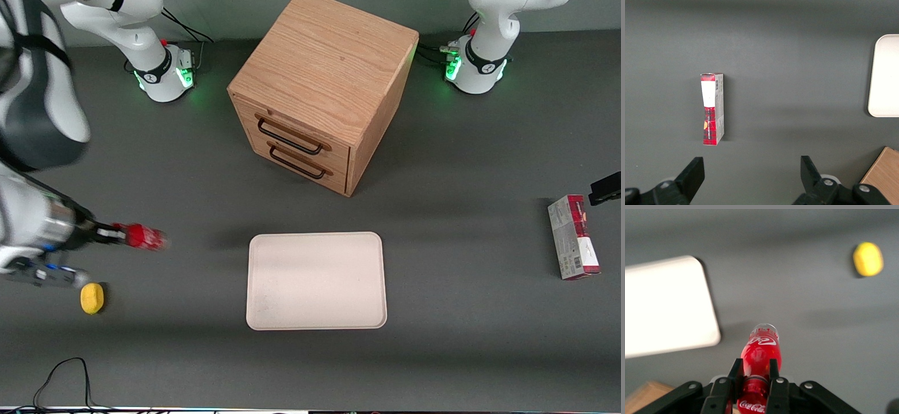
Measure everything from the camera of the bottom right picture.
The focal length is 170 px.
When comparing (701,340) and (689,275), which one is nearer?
(689,275)

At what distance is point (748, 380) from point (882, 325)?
1.656 ft

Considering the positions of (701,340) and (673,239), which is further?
(701,340)

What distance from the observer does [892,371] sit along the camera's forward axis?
0.522 metres

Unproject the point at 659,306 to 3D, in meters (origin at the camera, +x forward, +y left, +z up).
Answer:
(0.484, 0.309, 0.015)

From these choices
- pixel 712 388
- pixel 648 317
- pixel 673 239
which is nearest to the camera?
pixel 712 388

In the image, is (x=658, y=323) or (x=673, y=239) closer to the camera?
(x=673, y=239)

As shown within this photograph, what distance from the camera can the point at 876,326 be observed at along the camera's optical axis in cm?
48.4

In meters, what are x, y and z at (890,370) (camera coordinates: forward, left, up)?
(0.520, -0.404, -0.187)

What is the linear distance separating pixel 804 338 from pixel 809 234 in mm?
295

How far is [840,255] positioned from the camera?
0.436 meters

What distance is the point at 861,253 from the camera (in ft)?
1.330

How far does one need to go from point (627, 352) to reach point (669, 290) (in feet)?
0.860

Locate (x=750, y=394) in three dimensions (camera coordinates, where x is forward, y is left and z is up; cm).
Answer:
(12.5, 1.0, -6.4)

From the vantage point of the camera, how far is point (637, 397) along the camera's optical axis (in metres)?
0.502

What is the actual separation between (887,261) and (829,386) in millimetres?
412

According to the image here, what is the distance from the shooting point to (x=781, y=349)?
1.676 ft

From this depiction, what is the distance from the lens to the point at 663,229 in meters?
0.430

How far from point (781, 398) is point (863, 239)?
48.4cm

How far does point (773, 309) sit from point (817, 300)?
0.415 feet

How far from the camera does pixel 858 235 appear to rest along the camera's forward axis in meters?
0.423

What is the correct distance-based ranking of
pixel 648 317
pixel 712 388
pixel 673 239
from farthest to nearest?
pixel 648 317
pixel 673 239
pixel 712 388

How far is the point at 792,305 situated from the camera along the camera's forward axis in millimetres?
474
